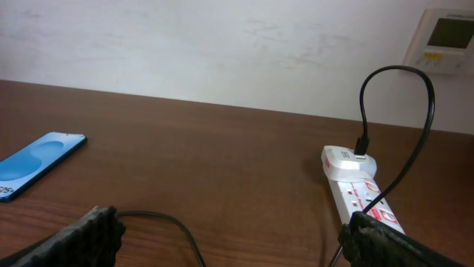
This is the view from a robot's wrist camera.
Compared with the jaws, is the phone at pixel (28, 164) on the left or the right?
Left
What forward advance puts the fingertips level with the phone at pixel (28, 164)?
22.7 centimeters
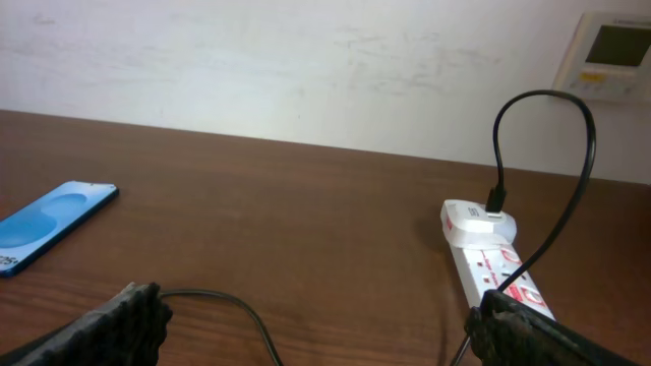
Compared with the jaws, is the phone at pixel (37, 227) on the left or the right?
Left
What forward advance puts the fingertips level with the phone at pixel (37, 227)?
22.5 centimeters
